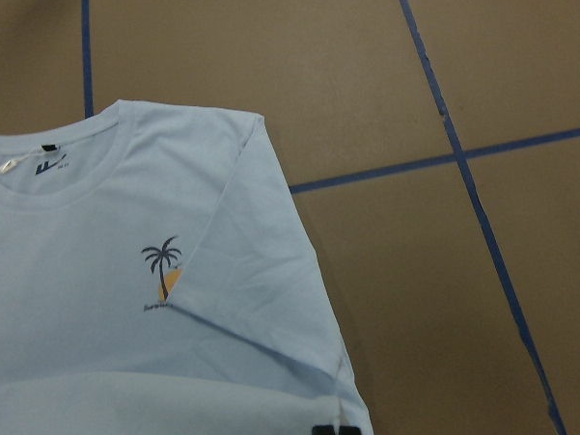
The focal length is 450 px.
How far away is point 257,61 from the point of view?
21.02 inches

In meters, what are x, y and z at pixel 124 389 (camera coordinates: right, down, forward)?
(-0.150, 0.155, 0.408)

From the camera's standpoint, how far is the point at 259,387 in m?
0.407

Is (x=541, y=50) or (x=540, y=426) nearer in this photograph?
(x=540, y=426)

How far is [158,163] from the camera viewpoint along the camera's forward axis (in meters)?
0.492

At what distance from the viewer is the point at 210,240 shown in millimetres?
459

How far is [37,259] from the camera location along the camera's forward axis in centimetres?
46.0

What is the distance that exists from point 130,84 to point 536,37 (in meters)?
0.489

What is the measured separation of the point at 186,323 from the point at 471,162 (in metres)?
0.338

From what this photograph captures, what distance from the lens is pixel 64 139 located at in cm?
50.8

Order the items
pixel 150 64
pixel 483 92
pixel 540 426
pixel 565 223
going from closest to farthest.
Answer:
pixel 540 426 < pixel 565 223 < pixel 483 92 < pixel 150 64

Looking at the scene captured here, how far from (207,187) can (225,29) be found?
0.706 feet

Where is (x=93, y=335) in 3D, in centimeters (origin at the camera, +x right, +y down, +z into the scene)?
(-18.8, 11.2, 43.1)

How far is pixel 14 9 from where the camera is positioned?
57.9cm

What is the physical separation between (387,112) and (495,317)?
24.4cm

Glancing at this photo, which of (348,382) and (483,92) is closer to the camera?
(348,382)

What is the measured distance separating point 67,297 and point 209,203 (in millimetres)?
166

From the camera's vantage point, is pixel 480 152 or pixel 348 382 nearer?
pixel 348 382

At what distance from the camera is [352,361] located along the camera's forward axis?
0.413 m

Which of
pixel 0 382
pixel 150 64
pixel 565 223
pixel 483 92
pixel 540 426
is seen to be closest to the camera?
pixel 540 426

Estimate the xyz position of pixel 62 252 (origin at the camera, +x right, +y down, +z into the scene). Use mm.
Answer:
(-233, 35, 461)

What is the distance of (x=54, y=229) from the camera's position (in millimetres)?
470

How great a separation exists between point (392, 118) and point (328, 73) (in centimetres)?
9.4
